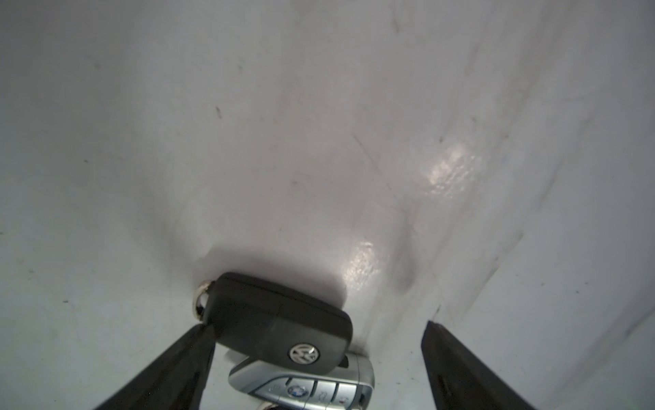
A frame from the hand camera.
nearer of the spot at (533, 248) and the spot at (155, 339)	spot at (533, 248)
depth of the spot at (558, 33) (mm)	66
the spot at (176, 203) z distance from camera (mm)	86
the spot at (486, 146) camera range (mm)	79
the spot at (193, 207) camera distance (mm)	87
